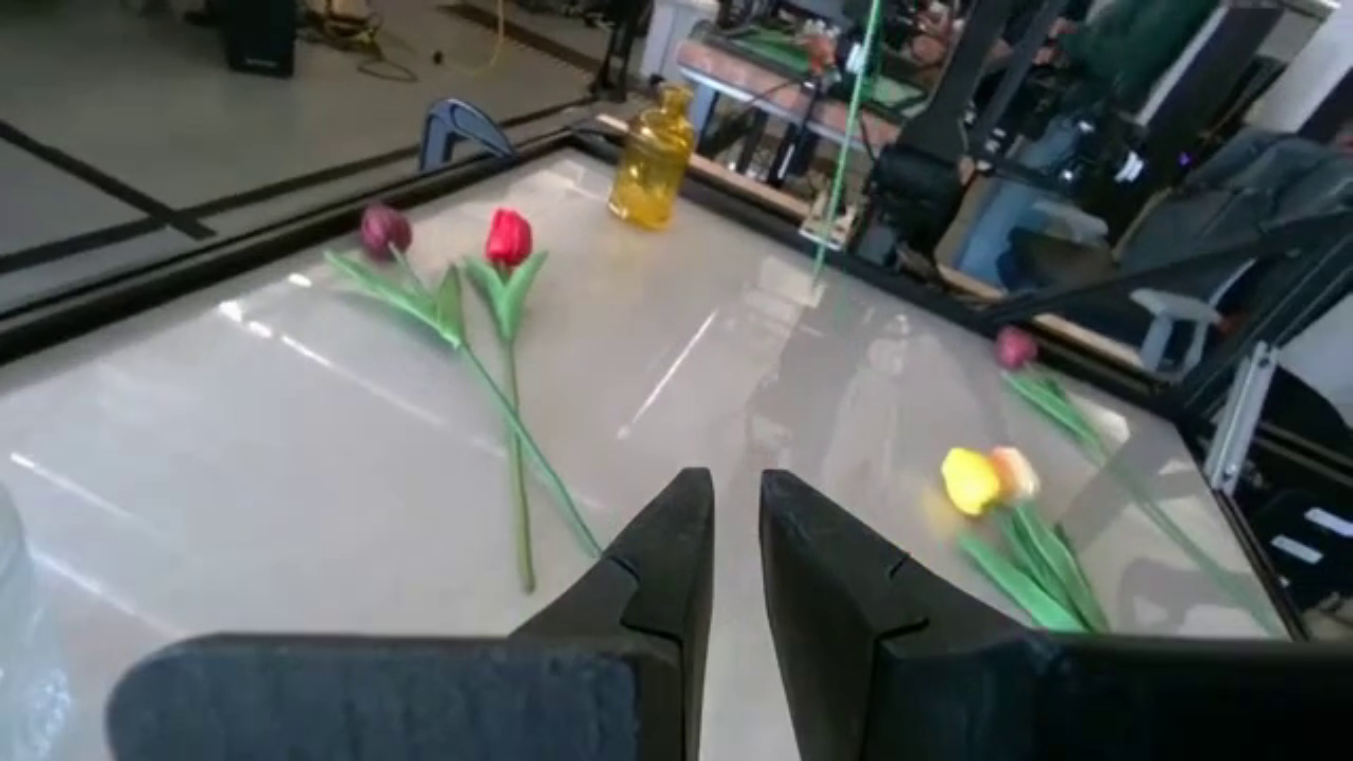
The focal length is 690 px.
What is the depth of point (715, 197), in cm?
76.8
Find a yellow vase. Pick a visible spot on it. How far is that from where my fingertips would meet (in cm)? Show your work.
Where the fingertips would meet: pixel (744, 506), depth ≈ 11.0 cm
Yellow vase: pixel (650, 159), depth ≈ 64.0 cm
Ahead = object depth - fingertip depth = 64.0 - 11.0 = 53.0 cm
Right of the fingertips ≈ -3.9 cm
Down from the fingertips ≈ -23.1 cm
Total distance = sqrt(ahead^2 + right^2 + down^2) = sqrt(53.0^2 + (-3.9)^2 + (-23.1)^2) = 57.9 cm
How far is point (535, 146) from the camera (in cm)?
71.4
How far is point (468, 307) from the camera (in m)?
0.465
